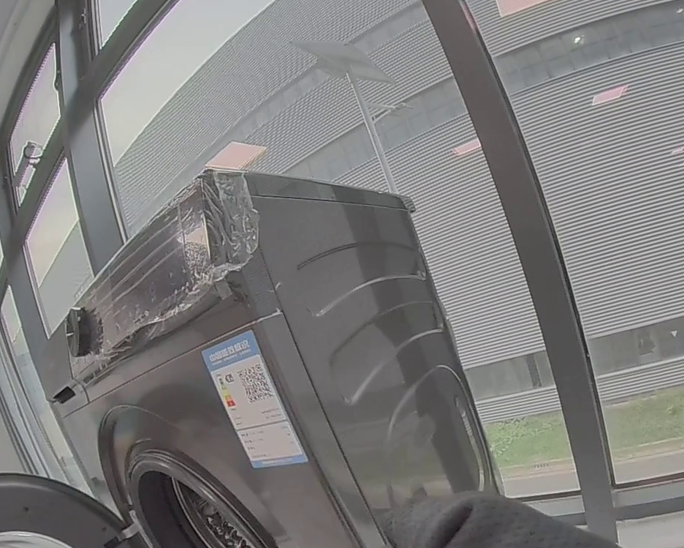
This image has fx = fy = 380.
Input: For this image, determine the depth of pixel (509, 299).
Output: around 31.4 inches
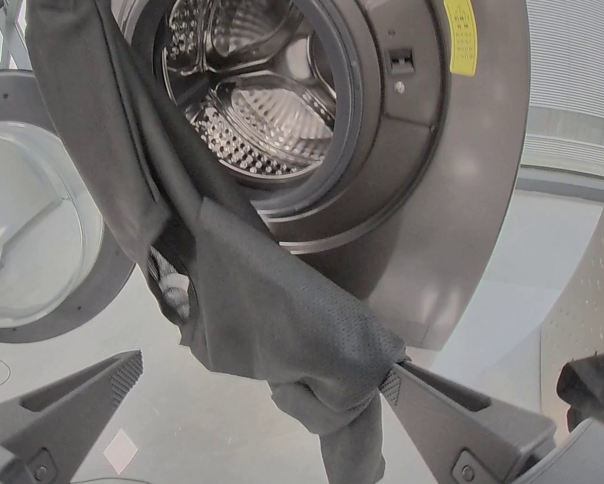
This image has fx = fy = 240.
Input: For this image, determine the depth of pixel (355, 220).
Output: around 11.3 inches
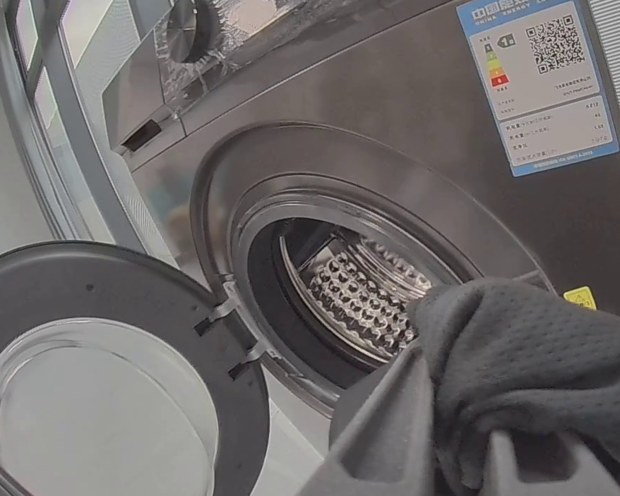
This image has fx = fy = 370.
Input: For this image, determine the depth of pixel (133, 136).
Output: around 18.4 inches
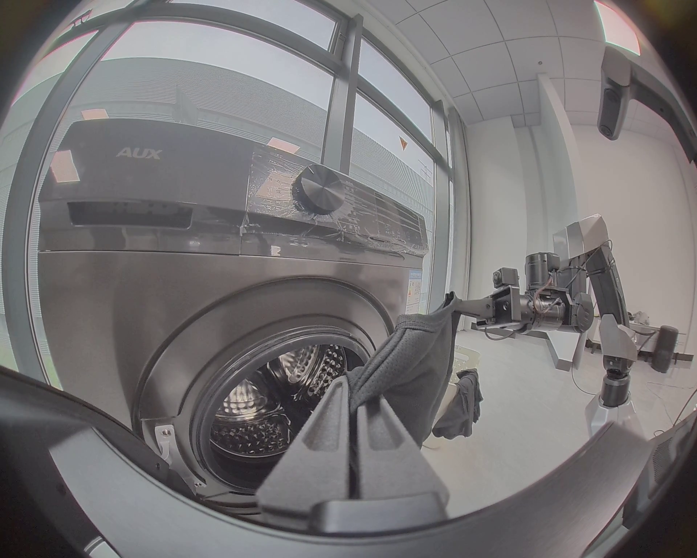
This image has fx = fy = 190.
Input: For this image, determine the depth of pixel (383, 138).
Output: around 49.8 inches
